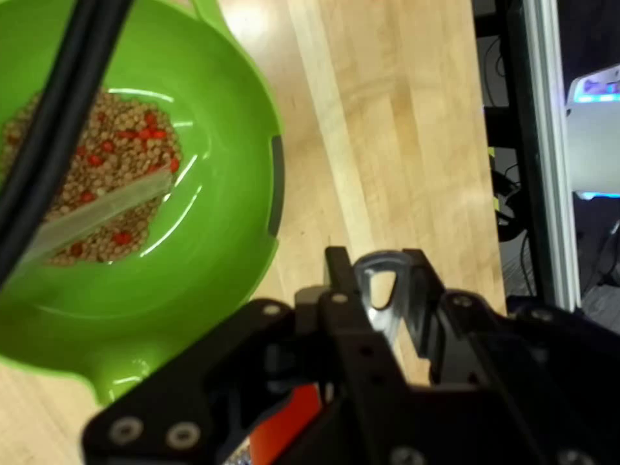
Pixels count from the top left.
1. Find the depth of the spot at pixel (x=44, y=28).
230 mm.
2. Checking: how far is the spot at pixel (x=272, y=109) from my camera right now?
257 mm.
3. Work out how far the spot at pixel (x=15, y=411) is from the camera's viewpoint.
300 mm.
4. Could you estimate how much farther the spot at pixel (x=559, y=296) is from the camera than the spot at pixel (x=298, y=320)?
625 mm.
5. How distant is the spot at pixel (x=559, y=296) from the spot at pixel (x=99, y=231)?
698 mm.
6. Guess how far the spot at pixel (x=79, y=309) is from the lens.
282 mm.
